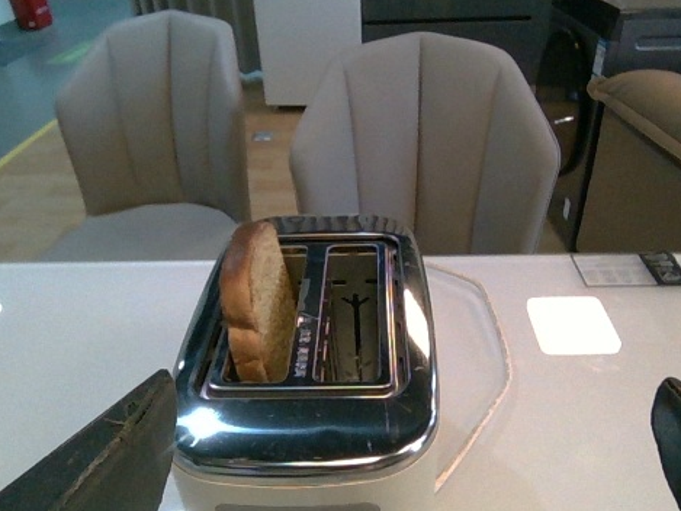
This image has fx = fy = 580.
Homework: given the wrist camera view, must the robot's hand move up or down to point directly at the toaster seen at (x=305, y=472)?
Down
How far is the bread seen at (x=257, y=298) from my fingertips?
~10.1 in
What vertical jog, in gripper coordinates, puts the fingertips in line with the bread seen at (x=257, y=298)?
Down: 4.8 in
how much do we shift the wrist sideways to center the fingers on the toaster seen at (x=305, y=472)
Left: 1.5 in
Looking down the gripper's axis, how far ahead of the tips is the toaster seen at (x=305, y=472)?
~4.4 in
